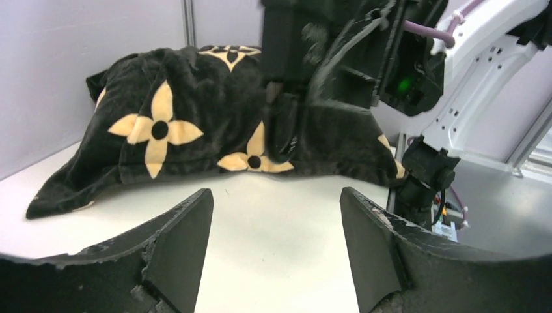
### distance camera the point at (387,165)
Close to 61.5 cm.

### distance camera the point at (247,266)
Close to 44.2 cm.

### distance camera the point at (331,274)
Close to 44.4 cm.

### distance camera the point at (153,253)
Close to 7.8 cm.

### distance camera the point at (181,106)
Close to 52.3 cm.

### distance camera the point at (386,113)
Close to 82.9 cm.

